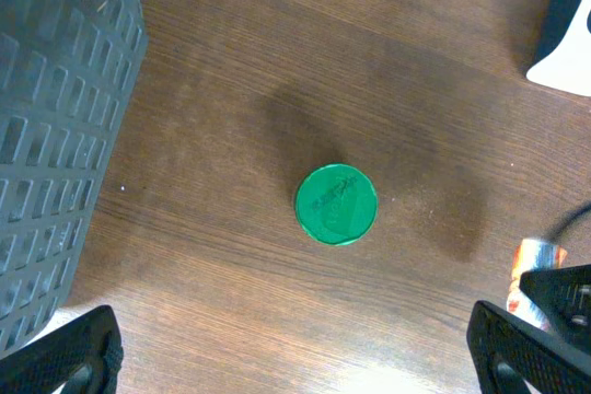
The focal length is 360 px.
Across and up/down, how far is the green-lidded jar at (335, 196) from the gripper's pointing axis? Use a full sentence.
In the tool frame, pointing the fingers straight at the green-lidded jar at (335, 196) calls for a shift of 3.1 cm right and 5.2 cm down.

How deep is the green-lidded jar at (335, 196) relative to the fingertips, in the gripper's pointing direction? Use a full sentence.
Projected onto the approach axis, the distance from the fingertips to the green-lidded jar at (335, 196) comes to 18.6 cm.

